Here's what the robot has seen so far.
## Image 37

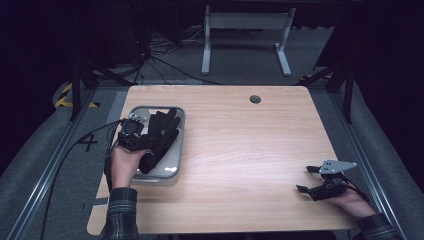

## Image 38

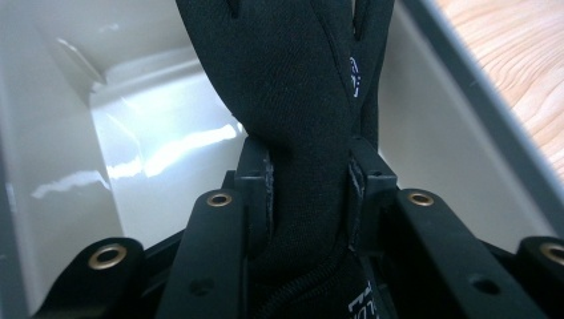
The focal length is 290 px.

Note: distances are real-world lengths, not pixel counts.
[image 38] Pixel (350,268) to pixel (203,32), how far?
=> 3.6 inches
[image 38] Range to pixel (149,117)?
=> 7.8 inches
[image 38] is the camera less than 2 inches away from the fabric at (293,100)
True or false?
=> false
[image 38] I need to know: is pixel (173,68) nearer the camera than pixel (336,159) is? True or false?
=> false
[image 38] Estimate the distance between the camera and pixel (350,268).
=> 3.9 inches
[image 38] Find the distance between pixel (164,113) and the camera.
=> 7.9 inches
